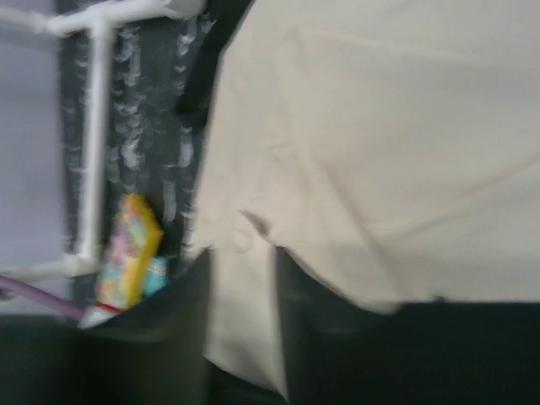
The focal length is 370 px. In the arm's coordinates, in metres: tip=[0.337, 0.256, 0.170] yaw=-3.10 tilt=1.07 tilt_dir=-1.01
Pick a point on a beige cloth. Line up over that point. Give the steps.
Beige cloth: at (405, 145)
Where the gripper would land: (349, 236)
Gap right in the image ≈ 0.032 m
Gap up in the image ≈ 0.051 m
Image right, in the arm's axes = (cos(yaw), sin(yaw)) = (cos(-3.10), sin(-3.10)) = (-0.999, -0.042)
Image up, in the arm's axes = (-sin(yaw), cos(yaw)) = (0.042, -0.999)
Move = gap right × image right + gap up × image up = 0.032 × (-0.999, -0.042) + 0.051 × (0.042, -0.999) = (-0.030, -0.052) m
Goal = tip + move = (0.337, 0.256) + (-0.030, -0.052) = (0.307, 0.204) m
Length of the move = √((-0.030)² + (-0.052)²) = 0.060 m
Already lined up (within 0.02 m)? 0.060 ≥ 0.02, so no
